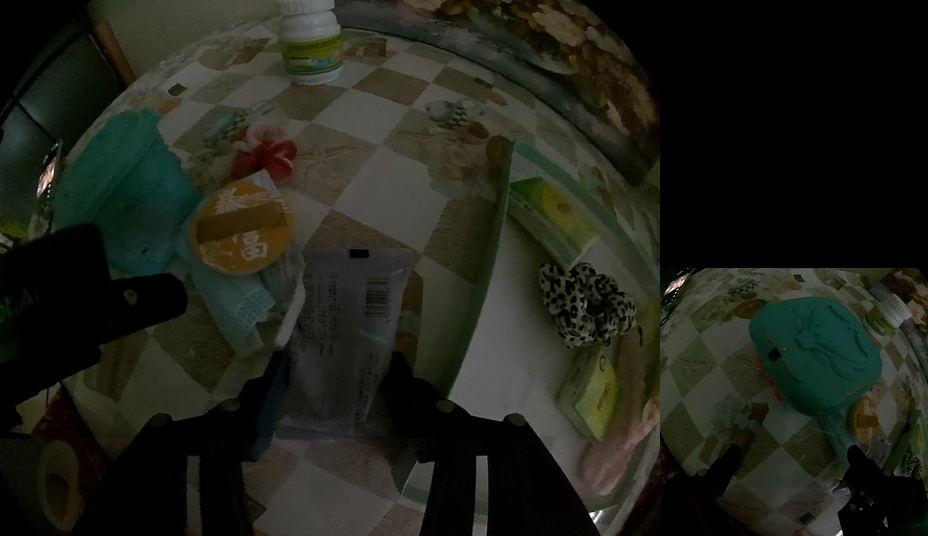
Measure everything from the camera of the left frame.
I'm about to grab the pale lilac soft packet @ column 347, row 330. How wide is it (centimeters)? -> I'd estimate 4.7 centimeters.
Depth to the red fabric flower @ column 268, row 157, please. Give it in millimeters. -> I'd estimate 144 millimeters.
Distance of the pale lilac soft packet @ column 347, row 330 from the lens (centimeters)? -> Depth: 11.4 centimeters.
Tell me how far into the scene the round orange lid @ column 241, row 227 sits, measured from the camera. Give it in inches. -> That's 4.4 inches.
